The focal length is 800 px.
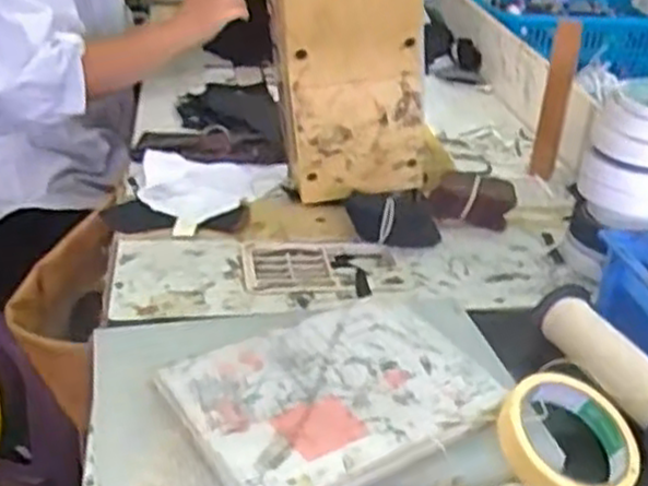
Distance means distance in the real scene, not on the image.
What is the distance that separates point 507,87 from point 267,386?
0.96 metres

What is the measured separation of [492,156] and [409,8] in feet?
1.18

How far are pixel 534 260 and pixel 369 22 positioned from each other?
291mm

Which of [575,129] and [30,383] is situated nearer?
[575,129]

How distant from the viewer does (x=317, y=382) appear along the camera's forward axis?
0.56 m

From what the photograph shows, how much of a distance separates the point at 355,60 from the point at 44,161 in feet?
1.98

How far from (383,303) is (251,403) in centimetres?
16.0

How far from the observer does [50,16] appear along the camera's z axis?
1.03m

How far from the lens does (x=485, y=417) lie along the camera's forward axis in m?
0.55

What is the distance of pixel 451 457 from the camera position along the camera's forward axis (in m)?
0.52

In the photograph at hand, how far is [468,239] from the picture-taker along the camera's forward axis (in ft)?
2.74

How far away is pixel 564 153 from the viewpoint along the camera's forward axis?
41.39 inches

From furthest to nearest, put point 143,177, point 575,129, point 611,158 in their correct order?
point 575,129 > point 143,177 > point 611,158

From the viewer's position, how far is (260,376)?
22.37 inches

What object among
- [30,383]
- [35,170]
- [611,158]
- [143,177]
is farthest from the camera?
[30,383]

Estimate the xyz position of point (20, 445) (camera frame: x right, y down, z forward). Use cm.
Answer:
(-50.1, 33.4, 137.6)

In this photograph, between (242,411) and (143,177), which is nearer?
(242,411)

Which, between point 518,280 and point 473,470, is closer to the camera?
point 473,470

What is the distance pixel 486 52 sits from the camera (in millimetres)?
1408

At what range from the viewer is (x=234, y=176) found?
0.91 m

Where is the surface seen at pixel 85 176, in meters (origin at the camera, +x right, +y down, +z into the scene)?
(-0.363, -0.103, 1.255)

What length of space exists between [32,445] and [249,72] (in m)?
0.72

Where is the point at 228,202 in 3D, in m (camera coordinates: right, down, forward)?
(-0.101, -0.043, 0.862)
